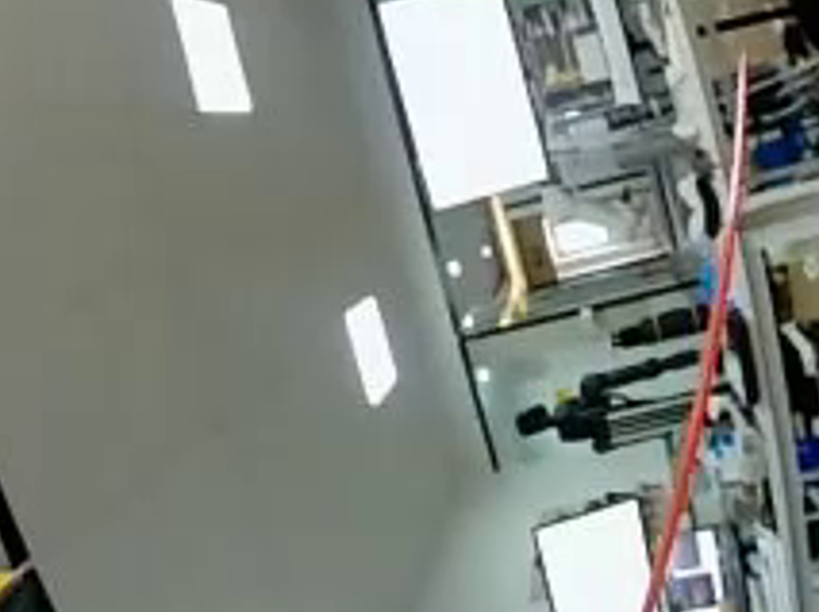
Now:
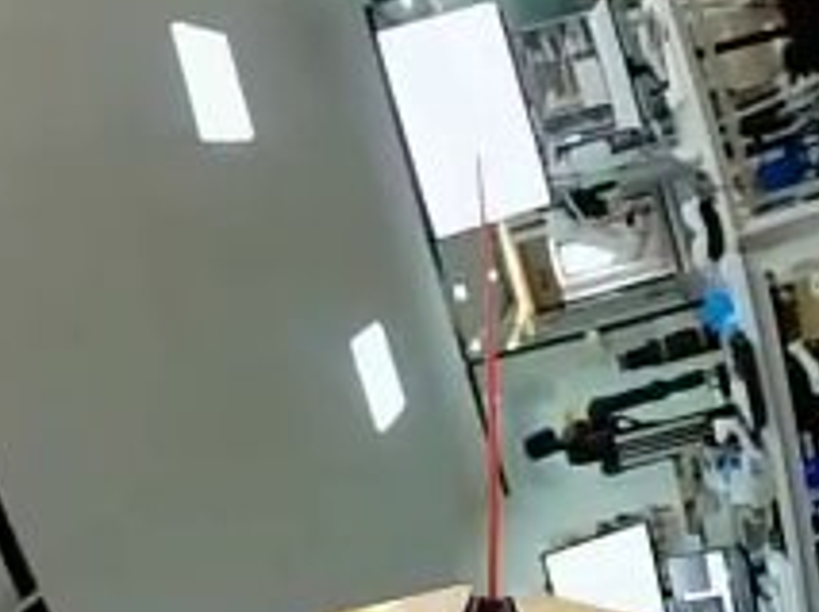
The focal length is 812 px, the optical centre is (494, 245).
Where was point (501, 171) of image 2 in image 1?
[492, 149]
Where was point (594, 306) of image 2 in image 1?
[587, 284]
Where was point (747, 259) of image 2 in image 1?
[744, 237]
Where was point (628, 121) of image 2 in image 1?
[627, 97]
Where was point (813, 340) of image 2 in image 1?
[806, 322]
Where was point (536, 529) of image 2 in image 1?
[525, 505]
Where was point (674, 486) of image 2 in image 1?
[666, 465]
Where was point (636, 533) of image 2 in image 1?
[626, 510]
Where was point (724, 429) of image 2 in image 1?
[718, 406]
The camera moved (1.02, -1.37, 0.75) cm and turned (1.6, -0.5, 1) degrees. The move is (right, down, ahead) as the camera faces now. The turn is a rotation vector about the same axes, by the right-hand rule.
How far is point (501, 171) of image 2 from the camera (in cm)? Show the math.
Same point in image 1: (492, 149)
Lens distortion: small
Without the rotation = (492, 149) rotated by (-1.6, 0.5, -1) degrees = (498, 172)
Shift in x = 498 − 501 = -3 px, too small to triangulate
Estimated depth ≈ 227.5 cm
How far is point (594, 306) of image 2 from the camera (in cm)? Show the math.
Same point in image 1: (587, 284)
Lens distortion: small
Without the rotation = (587, 284) rotated by (-1.6, 0.5, -1) degrees = (595, 305)
Shift in x = 595 − 594 = 1 px, too small to triangulate
Estimated depth ≈ 594.1 cm
